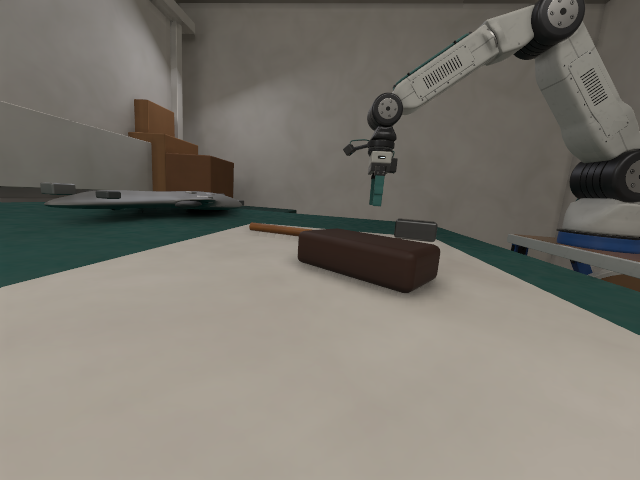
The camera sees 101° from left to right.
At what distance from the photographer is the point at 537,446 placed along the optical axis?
0.142 m

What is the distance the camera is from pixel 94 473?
0.113m

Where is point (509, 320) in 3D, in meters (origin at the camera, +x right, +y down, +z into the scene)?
(0.215, 0.091, 0.302)

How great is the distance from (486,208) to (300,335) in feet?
10.434

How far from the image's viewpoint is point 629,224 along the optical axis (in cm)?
65.1

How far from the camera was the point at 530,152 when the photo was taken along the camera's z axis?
2.704 meters

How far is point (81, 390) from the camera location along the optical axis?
0.157 metres

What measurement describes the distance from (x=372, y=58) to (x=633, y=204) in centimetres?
275.0

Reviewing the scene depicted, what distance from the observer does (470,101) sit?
2.693 meters

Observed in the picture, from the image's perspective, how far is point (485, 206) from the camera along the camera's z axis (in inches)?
111.41

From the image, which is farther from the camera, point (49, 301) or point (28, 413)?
point (49, 301)

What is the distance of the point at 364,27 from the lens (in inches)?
106.16

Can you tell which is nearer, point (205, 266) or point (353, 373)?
point (353, 373)

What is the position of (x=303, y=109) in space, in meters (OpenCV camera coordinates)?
(-0.179, -1.415, 2.883)

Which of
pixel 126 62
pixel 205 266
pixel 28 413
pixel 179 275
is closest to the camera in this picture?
pixel 28 413

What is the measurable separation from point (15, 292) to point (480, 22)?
3674 millimetres

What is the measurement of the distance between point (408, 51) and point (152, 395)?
337.1 centimetres

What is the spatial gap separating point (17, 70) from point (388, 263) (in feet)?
7.492

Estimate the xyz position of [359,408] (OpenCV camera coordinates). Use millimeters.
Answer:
(24, 101, 159)

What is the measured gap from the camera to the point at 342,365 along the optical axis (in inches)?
7.82

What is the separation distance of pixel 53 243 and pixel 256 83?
2.908m

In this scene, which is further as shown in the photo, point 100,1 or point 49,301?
point 100,1

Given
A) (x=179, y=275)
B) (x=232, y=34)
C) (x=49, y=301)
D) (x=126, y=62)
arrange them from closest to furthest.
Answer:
(x=49, y=301)
(x=179, y=275)
(x=126, y=62)
(x=232, y=34)
